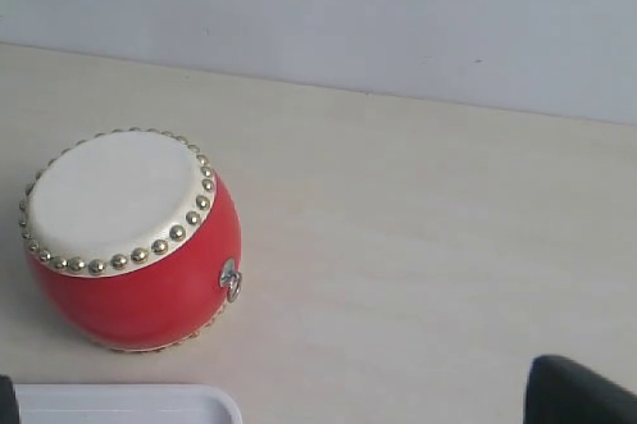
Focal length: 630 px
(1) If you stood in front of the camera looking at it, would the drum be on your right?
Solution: yes
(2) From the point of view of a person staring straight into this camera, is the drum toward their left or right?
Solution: right
